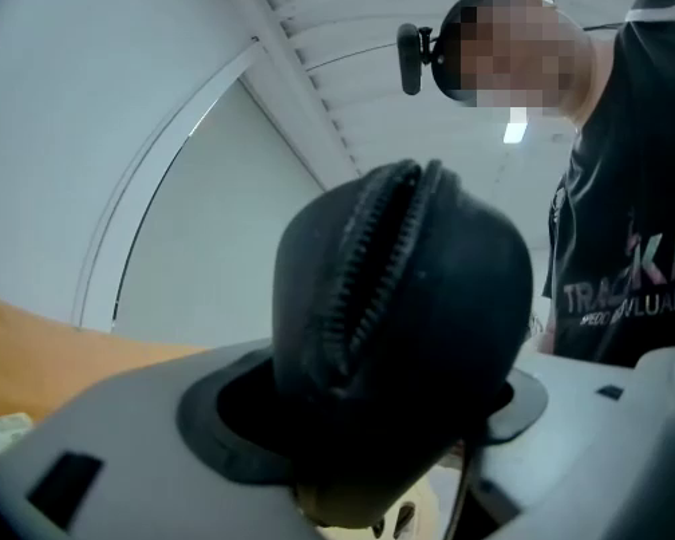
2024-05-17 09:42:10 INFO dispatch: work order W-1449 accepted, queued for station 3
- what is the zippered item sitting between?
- the gripper's jaws
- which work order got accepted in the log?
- W-1449
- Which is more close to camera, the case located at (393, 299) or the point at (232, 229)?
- the case located at (393, 299)
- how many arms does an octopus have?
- eight
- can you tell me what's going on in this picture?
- a close-up from a gripper shows a black zip-up case between its pale jaws, with a person in a dark printed t-shirt standing behind it under a white ceiling.
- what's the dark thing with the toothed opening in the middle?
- a black zippered case
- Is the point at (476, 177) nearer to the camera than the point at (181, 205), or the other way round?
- the point at (181, 205)
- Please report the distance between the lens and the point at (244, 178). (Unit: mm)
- 1133 mm
